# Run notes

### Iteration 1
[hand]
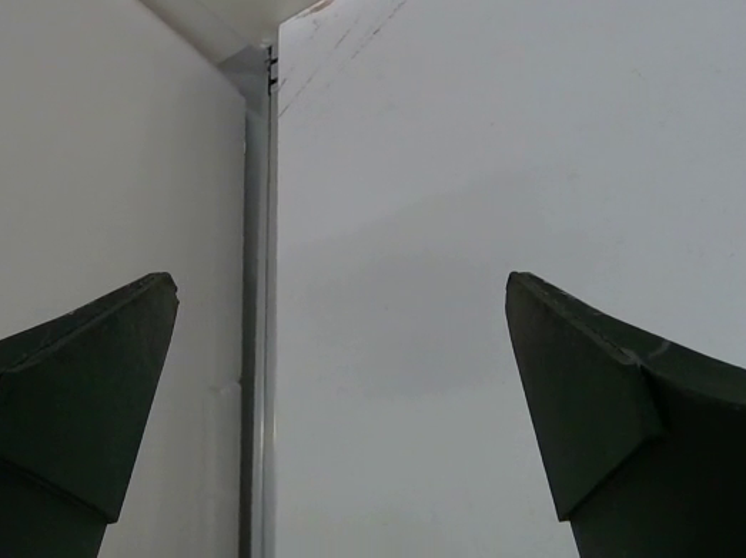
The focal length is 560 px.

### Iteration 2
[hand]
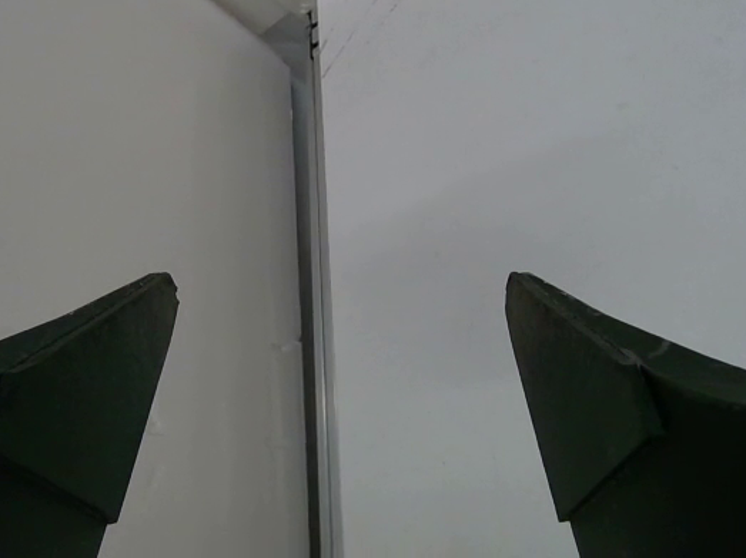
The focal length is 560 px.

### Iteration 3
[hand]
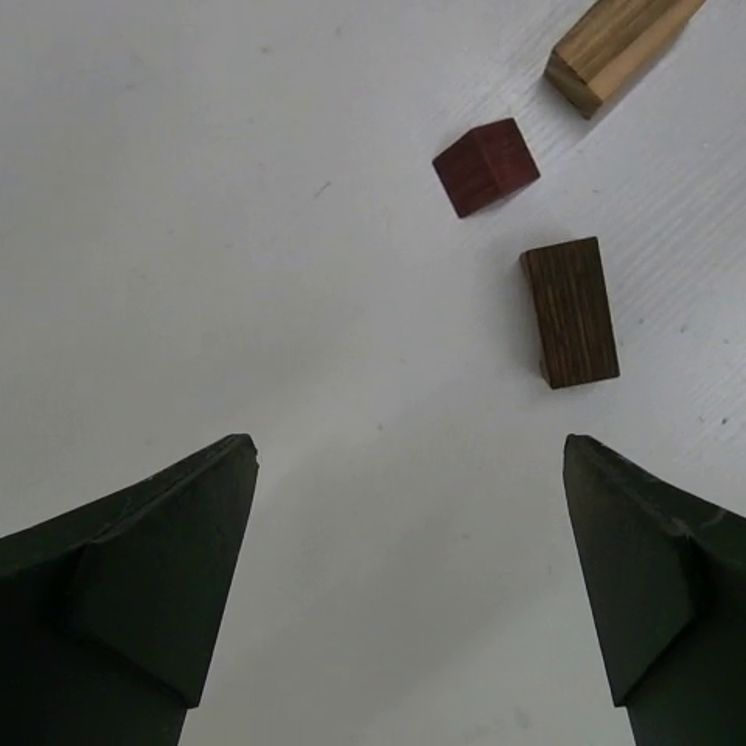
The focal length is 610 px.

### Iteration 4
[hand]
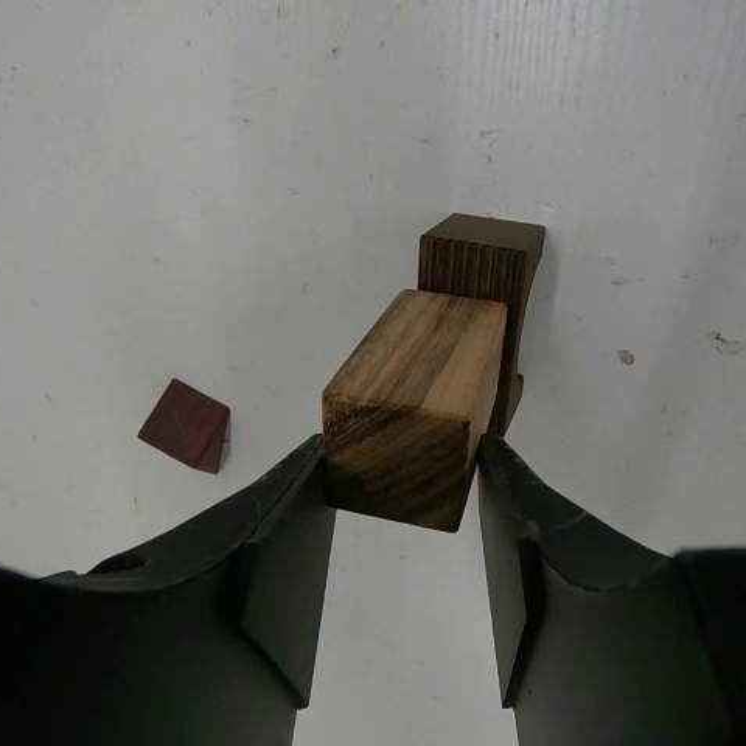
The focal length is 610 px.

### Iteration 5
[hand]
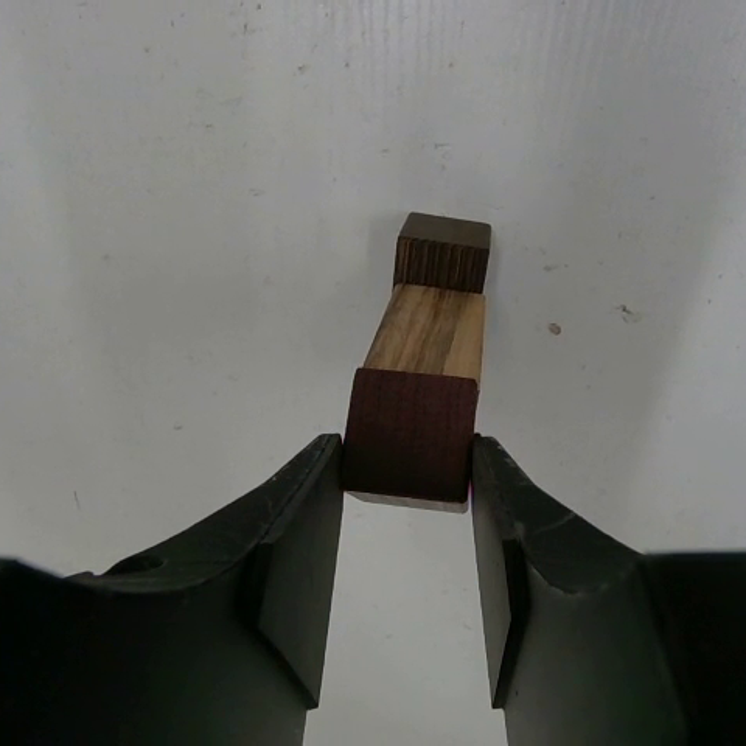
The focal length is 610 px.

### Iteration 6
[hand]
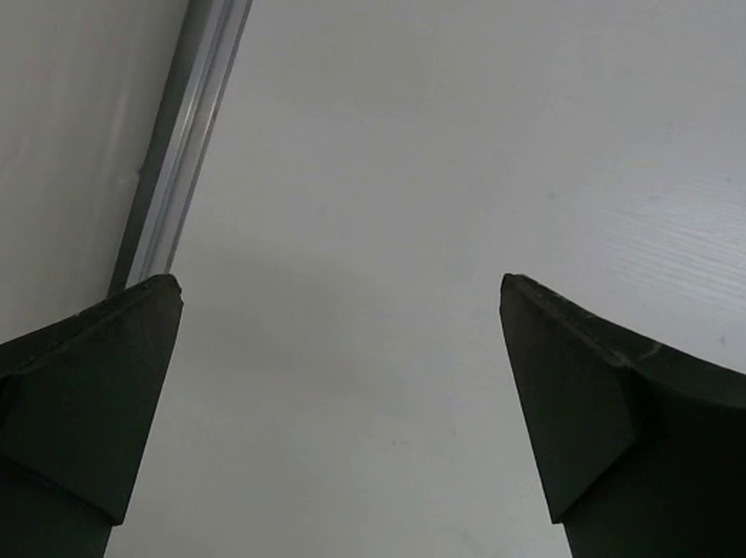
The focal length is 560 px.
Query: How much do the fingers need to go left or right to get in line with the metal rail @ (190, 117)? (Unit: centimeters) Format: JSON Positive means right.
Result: {"right_cm": -12.6}
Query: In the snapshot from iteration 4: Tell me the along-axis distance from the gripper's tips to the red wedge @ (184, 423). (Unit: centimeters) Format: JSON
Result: {"value_cm": 6.6}
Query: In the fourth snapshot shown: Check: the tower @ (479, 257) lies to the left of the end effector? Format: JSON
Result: {"value": false}
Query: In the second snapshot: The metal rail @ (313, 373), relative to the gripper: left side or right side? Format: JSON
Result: {"value": "left"}
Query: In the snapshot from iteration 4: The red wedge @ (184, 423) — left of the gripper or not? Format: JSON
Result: {"value": true}
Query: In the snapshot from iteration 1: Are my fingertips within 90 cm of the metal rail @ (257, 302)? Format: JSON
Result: {"value": true}
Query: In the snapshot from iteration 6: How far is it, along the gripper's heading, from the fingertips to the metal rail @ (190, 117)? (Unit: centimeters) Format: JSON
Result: {"value_cm": 26.3}
